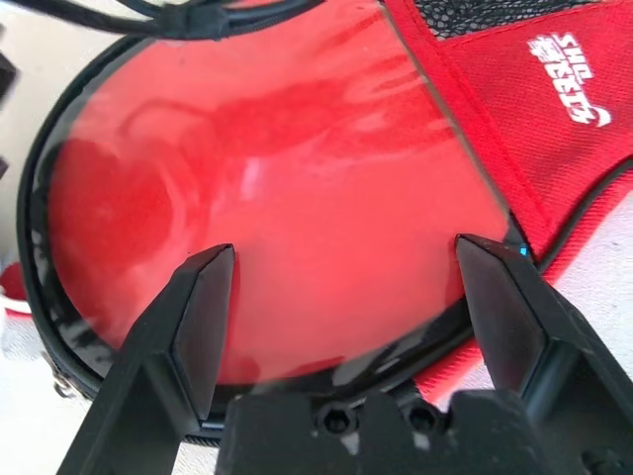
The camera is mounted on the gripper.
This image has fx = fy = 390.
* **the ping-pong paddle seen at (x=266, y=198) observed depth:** 14 cm
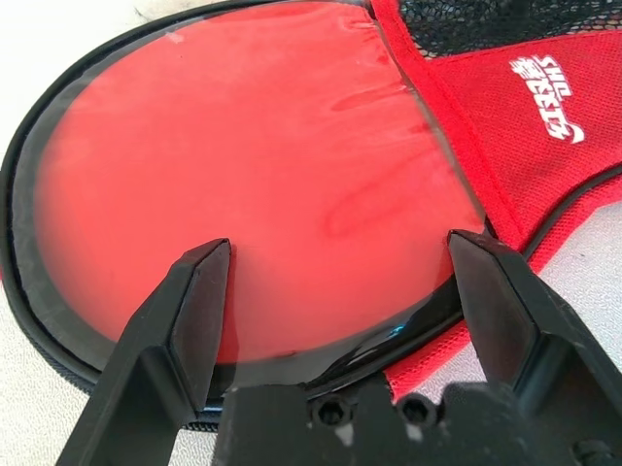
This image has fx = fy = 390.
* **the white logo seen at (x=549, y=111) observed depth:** 15 cm
